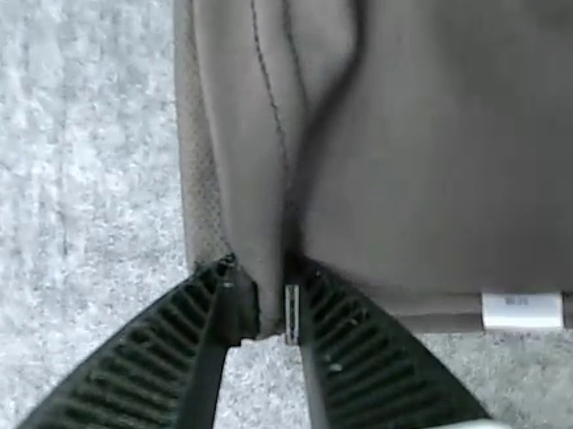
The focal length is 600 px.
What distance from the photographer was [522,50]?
4.83 inches

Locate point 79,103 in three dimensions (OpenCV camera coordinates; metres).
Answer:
(-0.048, -0.026, 0.138)

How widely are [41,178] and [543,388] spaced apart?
146mm

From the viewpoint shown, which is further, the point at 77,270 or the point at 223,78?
the point at 77,270

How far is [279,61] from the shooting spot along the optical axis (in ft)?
0.395

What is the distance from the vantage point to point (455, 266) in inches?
5.55

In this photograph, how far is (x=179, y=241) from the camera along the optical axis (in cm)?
15.3

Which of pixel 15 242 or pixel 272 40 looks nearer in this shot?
pixel 272 40

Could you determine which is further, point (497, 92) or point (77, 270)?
point (77, 270)

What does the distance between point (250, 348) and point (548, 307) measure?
0.251 feet

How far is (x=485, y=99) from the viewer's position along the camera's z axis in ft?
0.415

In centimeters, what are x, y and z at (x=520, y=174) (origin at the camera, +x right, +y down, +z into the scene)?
(5.2, -0.9, 13.3)

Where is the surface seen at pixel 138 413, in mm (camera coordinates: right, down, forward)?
(-21, 28, 86)

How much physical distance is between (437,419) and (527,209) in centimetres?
6.9

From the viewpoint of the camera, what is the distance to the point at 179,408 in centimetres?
8.7

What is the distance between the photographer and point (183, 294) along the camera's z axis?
11.3 centimetres

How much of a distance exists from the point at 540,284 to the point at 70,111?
11.7cm

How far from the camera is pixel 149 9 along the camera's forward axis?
5.07 inches

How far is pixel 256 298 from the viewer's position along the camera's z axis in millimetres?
127

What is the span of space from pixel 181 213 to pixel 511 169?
0.079 metres

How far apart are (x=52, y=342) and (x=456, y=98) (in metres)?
0.123
